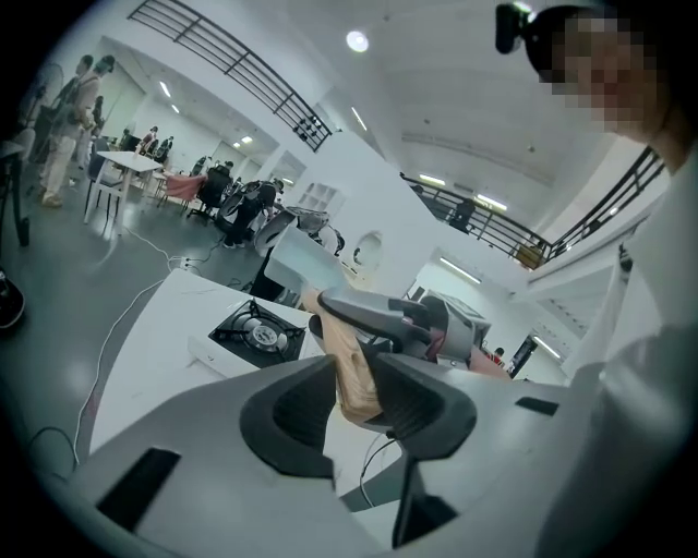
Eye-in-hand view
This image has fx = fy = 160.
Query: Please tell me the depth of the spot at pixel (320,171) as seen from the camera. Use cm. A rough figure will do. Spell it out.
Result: three hundred twenty-three centimetres
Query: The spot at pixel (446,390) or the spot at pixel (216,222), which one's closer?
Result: the spot at pixel (446,390)
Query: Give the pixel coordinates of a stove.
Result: (252,334)
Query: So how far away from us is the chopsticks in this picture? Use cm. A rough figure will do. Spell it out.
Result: not in frame
